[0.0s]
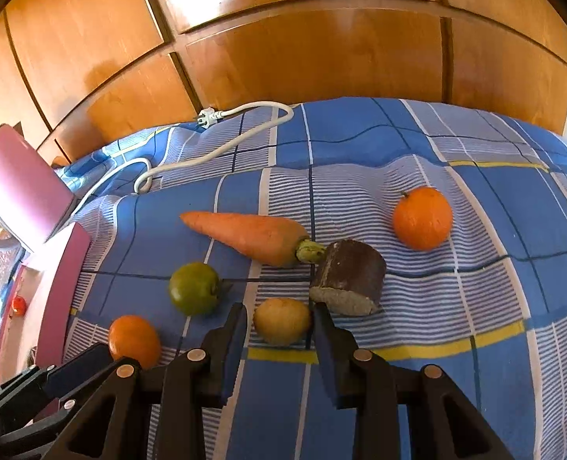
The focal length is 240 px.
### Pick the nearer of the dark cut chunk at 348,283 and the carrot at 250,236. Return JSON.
{"answer": "dark cut chunk"}

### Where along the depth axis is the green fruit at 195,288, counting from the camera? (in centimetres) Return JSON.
{"answer_cm": 12.6}

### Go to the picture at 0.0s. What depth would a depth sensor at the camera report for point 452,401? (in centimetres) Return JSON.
{"answer_cm": 4.6}

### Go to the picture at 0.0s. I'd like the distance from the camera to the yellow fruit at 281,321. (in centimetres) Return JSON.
{"answer_cm": 10.7}

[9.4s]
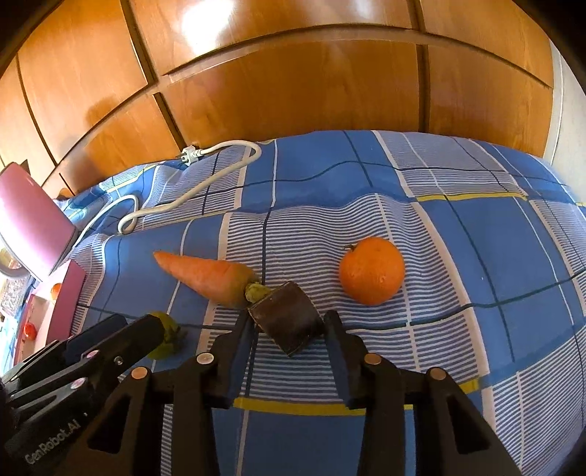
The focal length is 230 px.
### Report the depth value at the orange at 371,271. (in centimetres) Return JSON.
{"answer_cm": 11.1}

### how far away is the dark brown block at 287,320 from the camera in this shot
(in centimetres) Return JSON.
{"answer_cm": 10.4}

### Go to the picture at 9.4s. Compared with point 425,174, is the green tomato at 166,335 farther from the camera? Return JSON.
{"answer": false}

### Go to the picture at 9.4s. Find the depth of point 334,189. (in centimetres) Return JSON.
{"answer_cm": 19.7}

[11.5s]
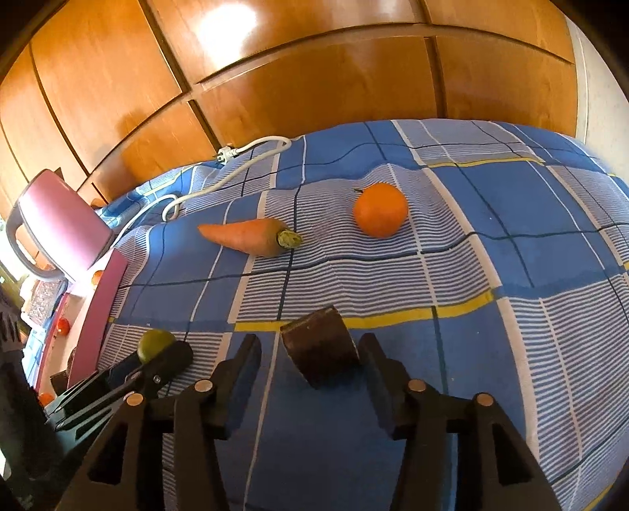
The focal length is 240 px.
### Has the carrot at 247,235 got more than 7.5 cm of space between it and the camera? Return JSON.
{"answer": true}

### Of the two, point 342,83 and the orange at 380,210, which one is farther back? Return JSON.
{"answer": "point 342,83"}

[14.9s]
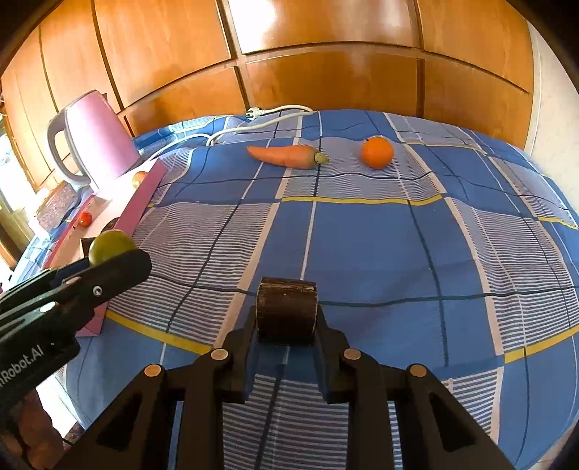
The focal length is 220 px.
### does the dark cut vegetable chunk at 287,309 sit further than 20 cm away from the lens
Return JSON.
{"answer": false}

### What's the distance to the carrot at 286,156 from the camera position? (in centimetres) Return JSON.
{"answer_cm": 25.2}

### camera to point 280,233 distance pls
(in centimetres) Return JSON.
{"answer_cm": 18.5}

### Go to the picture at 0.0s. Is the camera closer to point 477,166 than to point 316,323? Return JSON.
{"answer": false}

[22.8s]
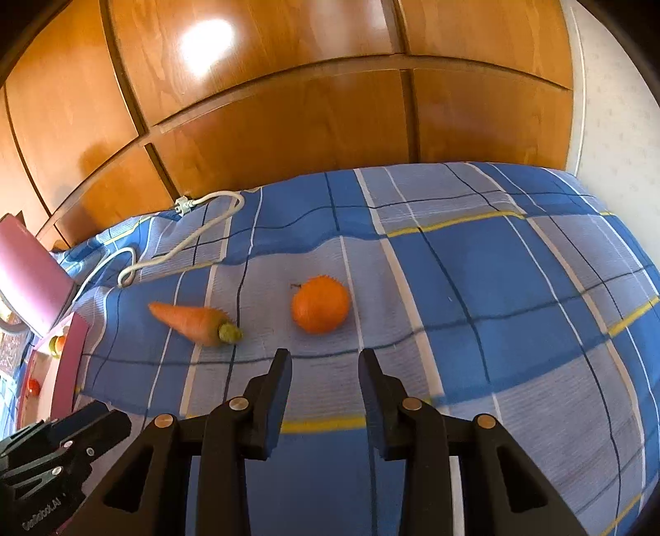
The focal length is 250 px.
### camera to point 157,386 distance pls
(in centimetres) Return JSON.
{"answer_cm": 16.8}

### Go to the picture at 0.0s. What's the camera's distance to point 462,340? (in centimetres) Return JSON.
{"answer_cm": 9.1}

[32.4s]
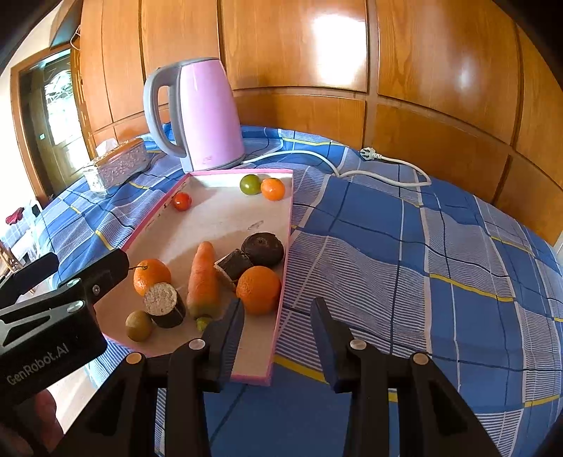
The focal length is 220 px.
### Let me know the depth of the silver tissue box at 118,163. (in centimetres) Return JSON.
{"answer_cm": 40.7}

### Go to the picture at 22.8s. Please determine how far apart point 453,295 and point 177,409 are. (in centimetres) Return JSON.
{"answer_cm": 22.3}

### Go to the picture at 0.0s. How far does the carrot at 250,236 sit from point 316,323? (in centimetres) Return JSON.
{"answer_cm": 6.8}

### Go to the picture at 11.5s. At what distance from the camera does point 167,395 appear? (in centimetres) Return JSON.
{"answer_cm": 13.4}

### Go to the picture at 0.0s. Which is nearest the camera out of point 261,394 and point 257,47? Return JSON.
{"answer": "point 261,394"}

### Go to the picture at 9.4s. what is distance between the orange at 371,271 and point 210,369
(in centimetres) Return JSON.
{"answer_cm": 8.8}

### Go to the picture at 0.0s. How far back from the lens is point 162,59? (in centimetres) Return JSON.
{"answer_cm": 26.5}

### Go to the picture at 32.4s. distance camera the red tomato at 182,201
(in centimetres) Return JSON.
{"answer_cm": 29.8}

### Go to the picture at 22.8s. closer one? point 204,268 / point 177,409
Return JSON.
{"answer": "point 177,409"}

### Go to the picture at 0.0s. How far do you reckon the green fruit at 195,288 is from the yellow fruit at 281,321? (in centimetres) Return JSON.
{"answer_cm": 5.4}

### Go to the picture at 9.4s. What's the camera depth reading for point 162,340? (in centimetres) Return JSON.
{"answer_cm": 11.3}

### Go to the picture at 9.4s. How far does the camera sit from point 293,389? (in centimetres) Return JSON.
{"answer_cm": 10.7}

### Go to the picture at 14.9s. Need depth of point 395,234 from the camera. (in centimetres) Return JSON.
{"answer_cm": 16.3}

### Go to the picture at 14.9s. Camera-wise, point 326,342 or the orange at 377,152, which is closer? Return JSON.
{"answer": "point 326,342"}

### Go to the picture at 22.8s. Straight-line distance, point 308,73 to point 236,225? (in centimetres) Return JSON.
{"answer_cm": 22.6}

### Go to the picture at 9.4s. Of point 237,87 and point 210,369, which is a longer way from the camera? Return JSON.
{"answer": "point 237,87"}

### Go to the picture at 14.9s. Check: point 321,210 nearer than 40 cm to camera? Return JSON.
{"answer": true}

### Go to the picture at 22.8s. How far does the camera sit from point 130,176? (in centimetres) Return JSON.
{"answer_cm": 31.0}

